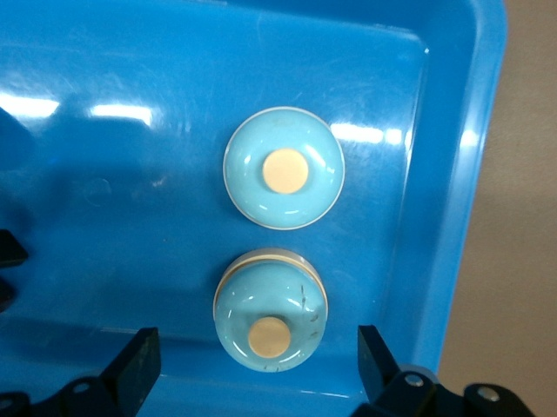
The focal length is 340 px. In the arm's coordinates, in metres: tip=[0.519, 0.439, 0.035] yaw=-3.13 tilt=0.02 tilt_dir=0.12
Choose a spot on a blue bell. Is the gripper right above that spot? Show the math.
Blue bell: at (271, 322)
Spot straight below the gripper: (258, 332)
Gap right in the image ≈ 0.006 m
Gap up in the image ≈ 0.008 m
Image right, in the arm's axes = (cos(yaw), sin(yaw)) = (cos(-3.13), sin(-3.13)) = (-1.000, -0.012)
Image up, in the arm's axes = (-sin(yaw), cos(yaw)) = (0.012, -1.000)
Move = gap right * image right + gap up * image up = 0.006 * (-1.000, -0.012) + 0.008 * (0.012, -1.000) = (-0.006, -0.008) m
New position = tip + move = (0.519, 0.439) + (-0.006, -0.008) = (0.513, 0.431) m
Distance to move = sqrt((-0.006)^2 + (-0.008)^2) = 0.010 m
Lined up (within 0.02 m)? 0.010 < 0.02, so yes
